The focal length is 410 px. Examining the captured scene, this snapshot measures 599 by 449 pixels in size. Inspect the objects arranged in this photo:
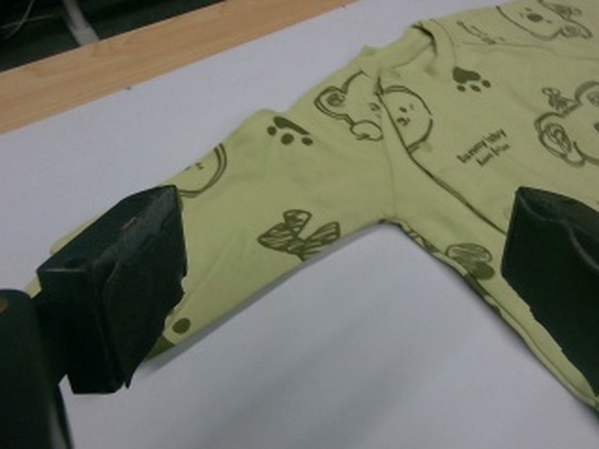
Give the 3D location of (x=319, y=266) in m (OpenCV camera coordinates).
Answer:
(0.011, 0.022, 0.211)

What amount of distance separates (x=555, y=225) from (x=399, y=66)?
25.3 cm

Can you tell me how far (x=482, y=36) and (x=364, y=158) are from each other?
0.179 m

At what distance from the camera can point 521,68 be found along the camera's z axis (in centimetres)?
30.6

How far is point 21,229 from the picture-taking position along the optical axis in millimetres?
222

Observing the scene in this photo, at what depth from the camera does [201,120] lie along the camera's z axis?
0.893 ft

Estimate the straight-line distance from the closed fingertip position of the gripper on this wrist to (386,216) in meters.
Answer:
0.118

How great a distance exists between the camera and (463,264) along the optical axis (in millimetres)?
206

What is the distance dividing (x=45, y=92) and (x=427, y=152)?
0.938 feet

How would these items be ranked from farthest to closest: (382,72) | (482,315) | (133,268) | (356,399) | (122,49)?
1. (122,49)
2. (382,72)
3. (482,315)
4. (356,399)
5. (133,268)

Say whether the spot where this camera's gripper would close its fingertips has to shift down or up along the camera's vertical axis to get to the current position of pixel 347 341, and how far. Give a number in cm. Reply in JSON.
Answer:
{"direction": "down", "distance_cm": 5.3}

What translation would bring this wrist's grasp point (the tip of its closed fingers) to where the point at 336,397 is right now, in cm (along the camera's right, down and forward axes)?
(0.1, 7.3, 6.4)

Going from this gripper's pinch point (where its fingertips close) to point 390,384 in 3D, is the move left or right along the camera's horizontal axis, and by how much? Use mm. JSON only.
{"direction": "right", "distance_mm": 26}

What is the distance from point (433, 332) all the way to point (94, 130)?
0.780ft

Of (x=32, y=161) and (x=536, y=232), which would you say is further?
(x=32, y=161)

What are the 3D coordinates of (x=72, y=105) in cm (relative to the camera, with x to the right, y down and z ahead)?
(-16.9, -8.9, 30.8)

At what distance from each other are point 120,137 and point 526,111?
0.907 feet

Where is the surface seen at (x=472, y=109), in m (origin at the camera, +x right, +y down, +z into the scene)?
(0.122, -0.081, 0.279)

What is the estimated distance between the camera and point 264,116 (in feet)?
0.824

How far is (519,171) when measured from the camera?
0.245 meters

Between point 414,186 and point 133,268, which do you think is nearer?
point 133,268

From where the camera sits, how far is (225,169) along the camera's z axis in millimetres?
241

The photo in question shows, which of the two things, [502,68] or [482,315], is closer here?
[482,315]

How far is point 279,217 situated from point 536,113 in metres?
0.201

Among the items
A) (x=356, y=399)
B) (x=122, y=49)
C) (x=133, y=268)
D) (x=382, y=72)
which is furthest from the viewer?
(x=122, y=49)

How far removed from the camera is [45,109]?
30.5 centimetres

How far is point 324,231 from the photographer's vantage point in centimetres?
21.9
